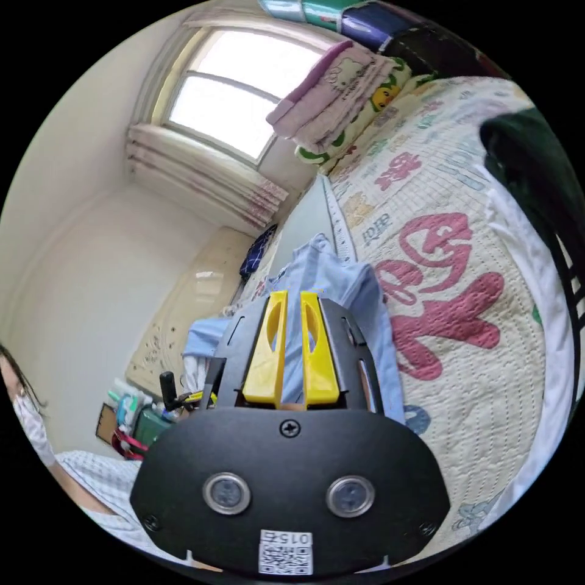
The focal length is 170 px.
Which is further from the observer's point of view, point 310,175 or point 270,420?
point 310,175

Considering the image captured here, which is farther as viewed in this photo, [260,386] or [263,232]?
[263,232]

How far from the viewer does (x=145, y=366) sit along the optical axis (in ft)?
3.578

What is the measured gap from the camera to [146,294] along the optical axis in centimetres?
137.3

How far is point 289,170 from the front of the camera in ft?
5.066

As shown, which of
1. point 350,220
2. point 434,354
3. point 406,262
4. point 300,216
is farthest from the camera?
point 300,216

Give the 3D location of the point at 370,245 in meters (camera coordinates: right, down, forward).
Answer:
(0.157, -0.105, 0.314)

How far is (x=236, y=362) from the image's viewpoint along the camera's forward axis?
7.1 centimetres

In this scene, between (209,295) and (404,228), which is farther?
(209,295)

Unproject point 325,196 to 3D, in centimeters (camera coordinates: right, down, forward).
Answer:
(16.2, -49.8, 75.0)

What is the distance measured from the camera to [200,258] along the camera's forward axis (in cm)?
186.8

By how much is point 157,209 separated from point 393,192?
2.733 metres

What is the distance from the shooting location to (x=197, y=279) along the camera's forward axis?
1.709 metres

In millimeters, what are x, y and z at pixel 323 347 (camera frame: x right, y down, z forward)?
(15, 23, 79)

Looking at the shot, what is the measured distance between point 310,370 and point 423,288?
204mm

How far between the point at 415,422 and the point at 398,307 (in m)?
0.146

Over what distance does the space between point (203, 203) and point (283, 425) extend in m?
2.555

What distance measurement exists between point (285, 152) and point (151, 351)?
2278 mm

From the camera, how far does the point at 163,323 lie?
133.6 cm

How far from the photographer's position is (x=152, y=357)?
115.1cm

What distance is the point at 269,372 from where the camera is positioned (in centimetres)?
6.8

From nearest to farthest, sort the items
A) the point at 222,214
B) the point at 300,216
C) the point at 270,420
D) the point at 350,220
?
the point at 270,420, the point at 350,220, the point at 300,216, the point at 222,214

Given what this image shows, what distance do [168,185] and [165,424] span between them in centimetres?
267.0
